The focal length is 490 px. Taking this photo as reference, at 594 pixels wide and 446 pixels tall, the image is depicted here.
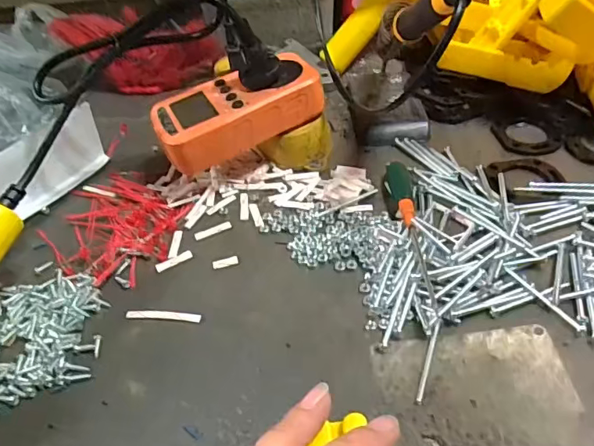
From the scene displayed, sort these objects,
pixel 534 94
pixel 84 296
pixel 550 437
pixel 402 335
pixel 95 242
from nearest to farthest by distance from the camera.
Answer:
pixel 550 437 < pixel 402 335 < pixel 84 296 < pixel 95 242 < pixel 534 94

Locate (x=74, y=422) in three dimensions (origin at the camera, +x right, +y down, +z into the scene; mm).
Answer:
(-123, 110, 272)

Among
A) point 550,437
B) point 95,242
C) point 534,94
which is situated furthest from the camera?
point 534,94

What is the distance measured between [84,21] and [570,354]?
52.3 cm

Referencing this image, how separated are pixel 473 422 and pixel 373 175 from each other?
20.3 centimetres

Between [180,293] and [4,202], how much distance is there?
127mm

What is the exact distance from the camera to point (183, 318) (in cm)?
31.7

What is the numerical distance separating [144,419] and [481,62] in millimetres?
393

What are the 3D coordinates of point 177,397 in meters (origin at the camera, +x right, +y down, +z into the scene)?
(-0.068, 0.098, 0.279)

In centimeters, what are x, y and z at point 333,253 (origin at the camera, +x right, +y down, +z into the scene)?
(2.5, 2.1, 34.1)

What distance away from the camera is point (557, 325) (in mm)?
286

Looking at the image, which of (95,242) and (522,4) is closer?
(95,242)

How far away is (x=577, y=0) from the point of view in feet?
1.158

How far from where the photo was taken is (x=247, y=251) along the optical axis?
1.154 feet

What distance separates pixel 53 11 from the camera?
21.98 inches

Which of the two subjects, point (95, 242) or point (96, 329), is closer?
point (96, 329)

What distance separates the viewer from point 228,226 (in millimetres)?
372

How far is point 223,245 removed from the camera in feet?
1.177

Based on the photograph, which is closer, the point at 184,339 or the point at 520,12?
the point at 184,339

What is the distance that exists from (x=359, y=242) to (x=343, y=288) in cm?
3.6

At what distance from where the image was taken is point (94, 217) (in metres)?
0.384

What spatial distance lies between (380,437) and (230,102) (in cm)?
26.2

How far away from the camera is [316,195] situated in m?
0.379
